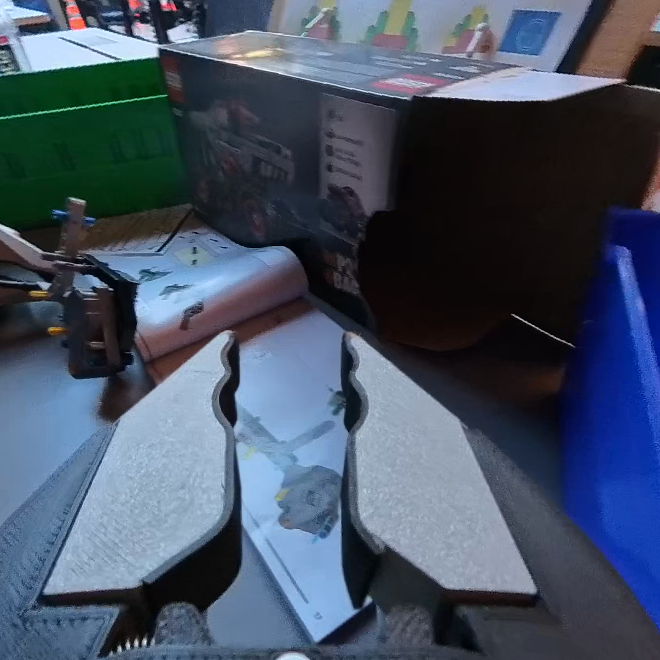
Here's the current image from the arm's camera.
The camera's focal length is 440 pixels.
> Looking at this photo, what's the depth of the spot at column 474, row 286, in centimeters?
29.7 centimeters.
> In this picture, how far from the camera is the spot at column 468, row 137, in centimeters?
23.3 centimeters.
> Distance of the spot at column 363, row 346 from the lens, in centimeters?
12.6 centimeters.
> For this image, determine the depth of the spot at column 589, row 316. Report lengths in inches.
8.6 inches.
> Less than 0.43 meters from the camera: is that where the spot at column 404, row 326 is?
Yes.
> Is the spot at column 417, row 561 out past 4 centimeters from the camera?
Yes.
